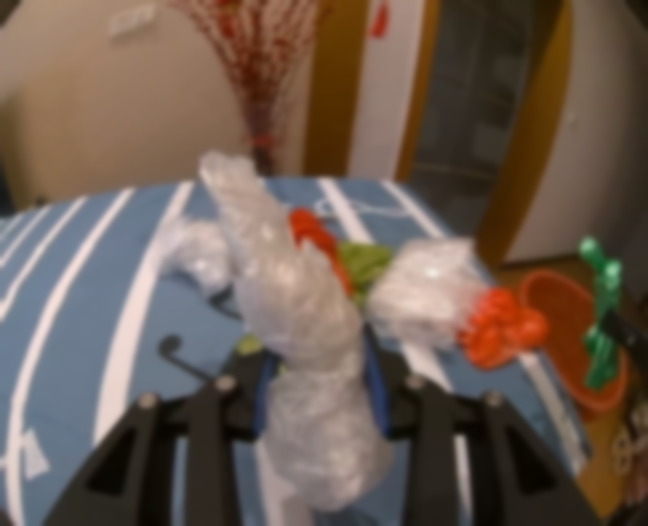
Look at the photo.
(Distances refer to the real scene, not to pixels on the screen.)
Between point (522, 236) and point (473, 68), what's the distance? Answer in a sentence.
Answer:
Going straight from point (522, 236) to point (473, 68) covers 1157 mm.
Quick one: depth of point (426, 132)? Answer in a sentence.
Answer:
As far as I can tell, point (426, 132) is 1202 mm from the camera.
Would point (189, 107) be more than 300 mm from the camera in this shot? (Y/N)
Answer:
Y.
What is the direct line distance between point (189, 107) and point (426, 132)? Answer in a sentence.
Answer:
distance from point (189, 107) to point (426, 132) is roughly 1117 mm
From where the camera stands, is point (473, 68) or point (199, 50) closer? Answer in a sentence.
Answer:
Looking at point (473, 68) and point (199, 50), what sits nearer the lens is point (199, 50).
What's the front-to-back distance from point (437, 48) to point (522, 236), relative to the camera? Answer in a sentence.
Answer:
Point (522, 236) is farther from the camera than point (437, 48) by 589 mm.
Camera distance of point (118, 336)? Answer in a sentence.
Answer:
The distance between the camera and point (118, 336) comes out to 185 mm.
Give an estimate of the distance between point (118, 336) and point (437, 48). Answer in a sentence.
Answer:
From point (118, 336) to point (437, 48) it is 1512 mm.
